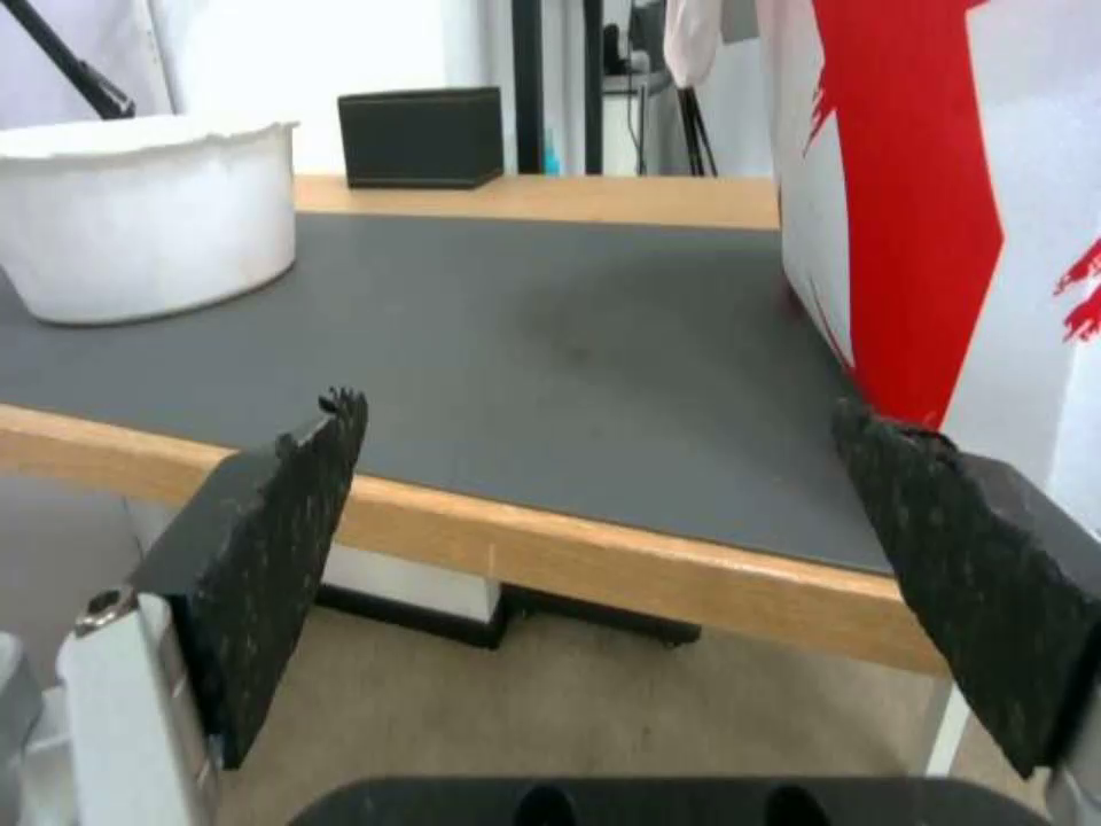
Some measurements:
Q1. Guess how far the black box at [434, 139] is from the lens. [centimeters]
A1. About 75.2 centimeters.

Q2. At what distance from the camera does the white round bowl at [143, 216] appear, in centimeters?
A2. About 36.6 centimeters.

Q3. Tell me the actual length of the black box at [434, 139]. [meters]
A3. About 0.226 meters.

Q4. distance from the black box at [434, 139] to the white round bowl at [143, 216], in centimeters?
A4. About 44.0 centimeters.

